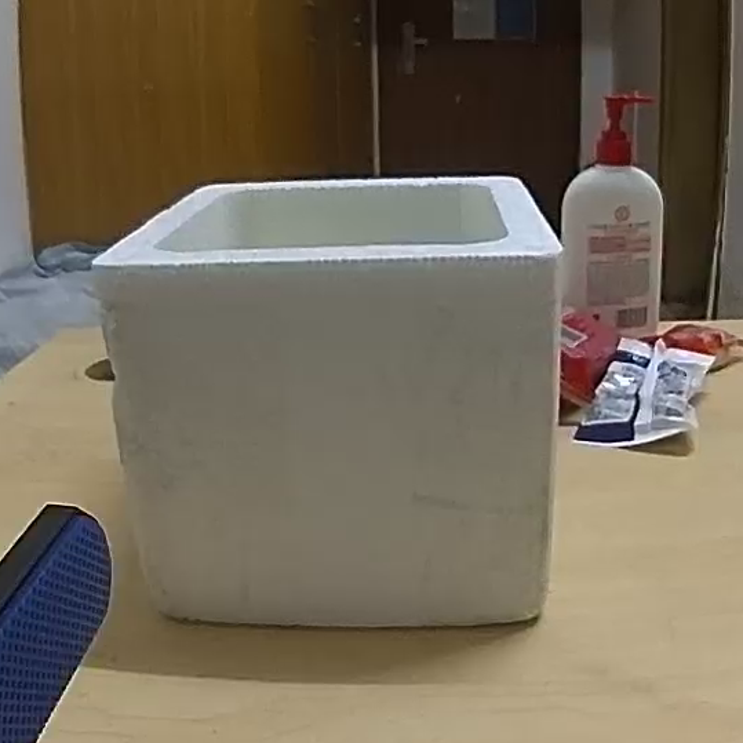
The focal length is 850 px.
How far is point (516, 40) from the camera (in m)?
4.258
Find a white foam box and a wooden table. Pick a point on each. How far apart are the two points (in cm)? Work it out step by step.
White foam box: at (335, 408), depth ≈ 31.0 cm
Wooden table: at (594, 711), depth ≈ 28.4 cm
Offset across the image ≈ 14.9 cm
Depth offset = 31.0 − 28.4 = 2.6 cm
Distance = √(offset across the image² + depth offset²) = √(14.9² + 2.6²) = 15.1 cm
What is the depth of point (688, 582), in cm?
36.4
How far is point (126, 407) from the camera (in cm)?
30.8
